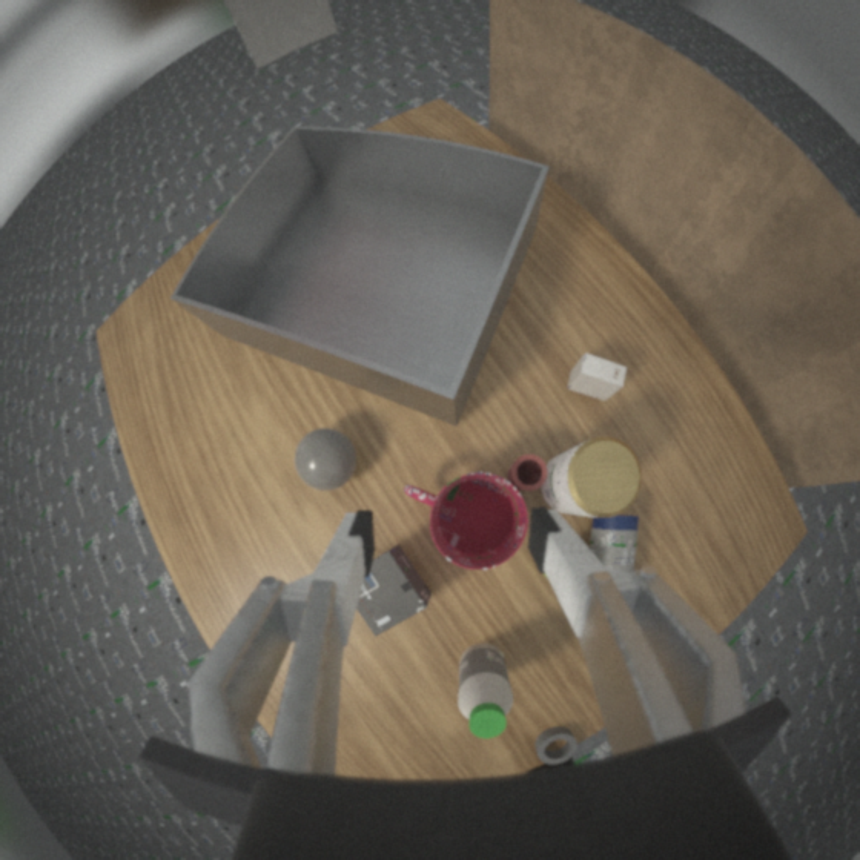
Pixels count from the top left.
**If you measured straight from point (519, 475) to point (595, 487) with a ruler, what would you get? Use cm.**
12.6 centimeters.

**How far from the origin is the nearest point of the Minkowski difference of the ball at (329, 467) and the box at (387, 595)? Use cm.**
8.2 centimeters.

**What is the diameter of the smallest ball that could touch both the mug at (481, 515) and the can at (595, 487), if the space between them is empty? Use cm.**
3.3 centimeters.

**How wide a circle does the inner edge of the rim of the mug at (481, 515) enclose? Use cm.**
8.2 centimeters.

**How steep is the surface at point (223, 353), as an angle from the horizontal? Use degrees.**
0°.

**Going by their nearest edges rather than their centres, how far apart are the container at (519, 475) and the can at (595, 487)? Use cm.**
0.5 centimeters.

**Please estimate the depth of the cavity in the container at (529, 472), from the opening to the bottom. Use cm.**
5.4 centimeters.

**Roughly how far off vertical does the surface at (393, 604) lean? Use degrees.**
90°.

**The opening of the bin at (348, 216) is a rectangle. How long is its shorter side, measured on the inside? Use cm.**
28.0 centimeters.

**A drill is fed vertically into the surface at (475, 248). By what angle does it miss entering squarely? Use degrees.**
0°.

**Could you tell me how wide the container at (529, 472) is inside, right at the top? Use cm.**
2.5 centimeters.

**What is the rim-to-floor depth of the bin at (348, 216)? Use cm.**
11.3 centimeters.

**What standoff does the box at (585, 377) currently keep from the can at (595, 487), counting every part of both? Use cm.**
7.0 centimeters.

